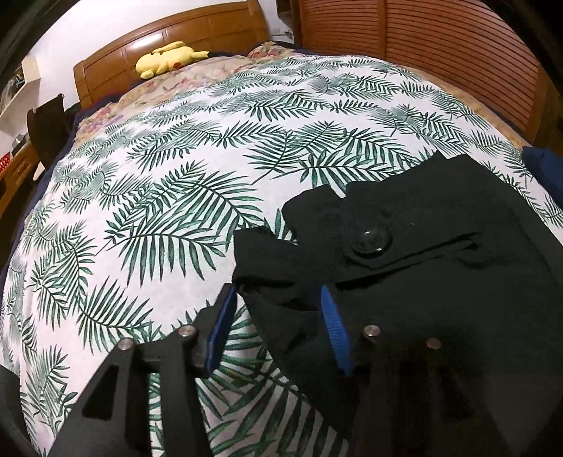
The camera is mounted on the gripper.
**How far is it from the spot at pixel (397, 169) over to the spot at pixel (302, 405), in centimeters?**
24.6

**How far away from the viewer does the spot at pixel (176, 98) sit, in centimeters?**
55.3

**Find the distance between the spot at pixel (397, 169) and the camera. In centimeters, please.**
21.6

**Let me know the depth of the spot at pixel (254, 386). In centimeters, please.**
10.7

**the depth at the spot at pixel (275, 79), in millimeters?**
470

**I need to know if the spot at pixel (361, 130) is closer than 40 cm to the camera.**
Yes

